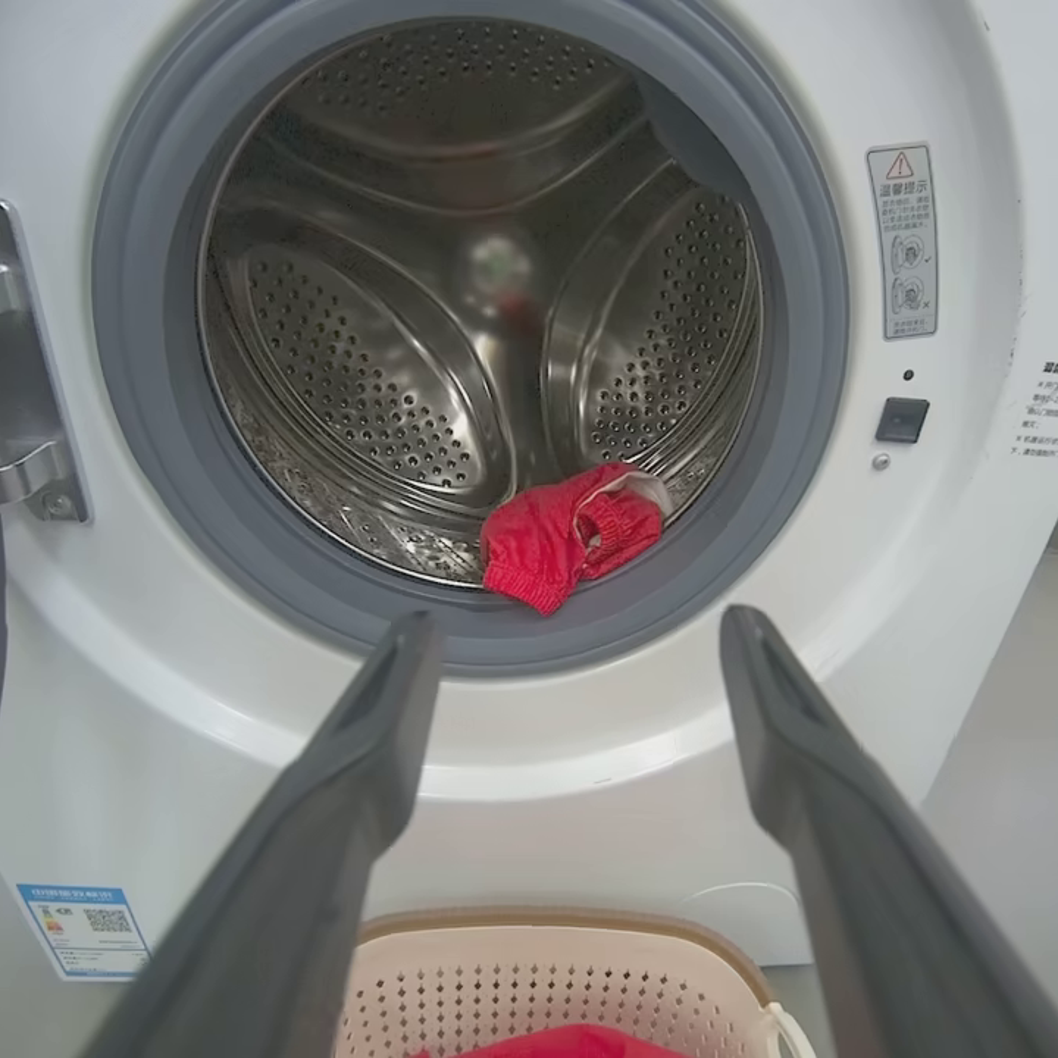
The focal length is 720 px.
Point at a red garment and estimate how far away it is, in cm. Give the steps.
Pixel: (575, 526)
Edges: (541, 487), (600, 575)
Size in the image = √((600 − 541)² + (575 − 487)²) = 106 px
True size ≈ 6.3 cm
Distance from the camera = focal length × true size ÷ size in the image = 720 × 6.3 ÷ 106 = 42.8 cm
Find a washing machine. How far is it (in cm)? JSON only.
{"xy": [157, 291], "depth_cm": 28.5}
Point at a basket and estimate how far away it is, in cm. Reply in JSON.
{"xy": [470, 979], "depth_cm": 43.6}
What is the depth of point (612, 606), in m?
0.39
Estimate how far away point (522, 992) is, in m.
0.44
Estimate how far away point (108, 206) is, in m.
0.27
